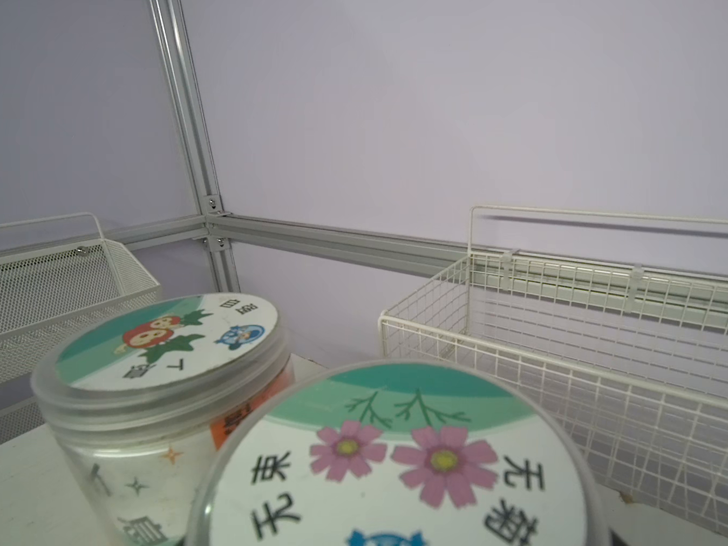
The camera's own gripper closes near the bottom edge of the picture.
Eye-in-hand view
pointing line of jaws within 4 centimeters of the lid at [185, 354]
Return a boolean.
false
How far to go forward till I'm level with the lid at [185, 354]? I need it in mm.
Approx. 43 millimeters.
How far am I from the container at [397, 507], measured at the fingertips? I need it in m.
Something like 0.033 meters.
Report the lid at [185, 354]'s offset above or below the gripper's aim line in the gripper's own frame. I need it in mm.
Go 20 millimeters up.
